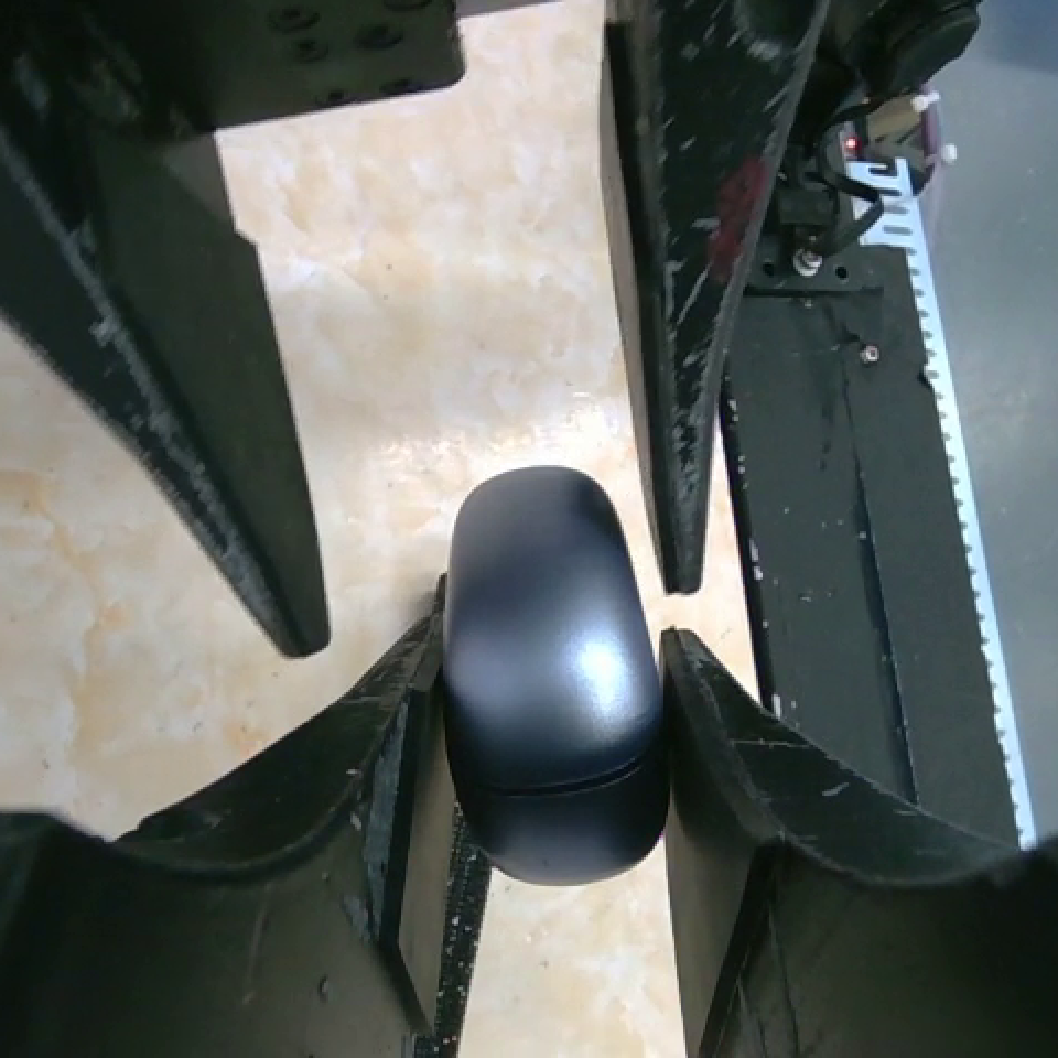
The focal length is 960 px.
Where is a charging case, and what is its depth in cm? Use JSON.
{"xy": [554, 684], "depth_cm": 10.8}
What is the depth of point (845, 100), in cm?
41.2
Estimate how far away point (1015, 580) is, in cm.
46.0
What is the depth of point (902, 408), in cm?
45.5
